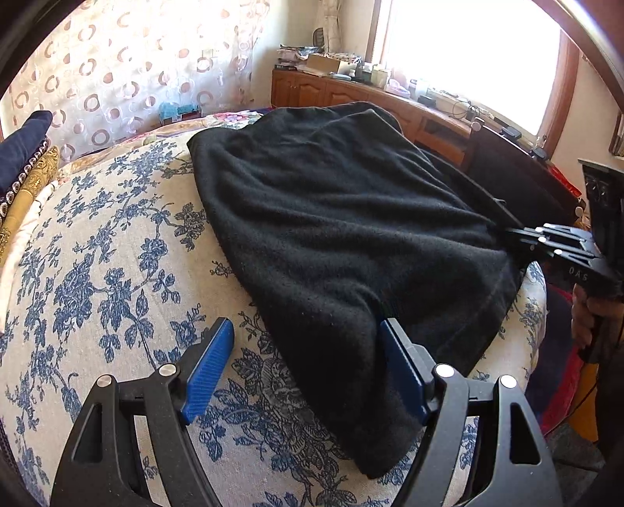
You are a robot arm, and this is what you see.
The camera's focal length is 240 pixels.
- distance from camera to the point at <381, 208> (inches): 6.3
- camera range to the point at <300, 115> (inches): 10.0
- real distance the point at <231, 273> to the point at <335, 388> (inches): 3.4
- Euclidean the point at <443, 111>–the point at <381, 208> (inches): 57.6
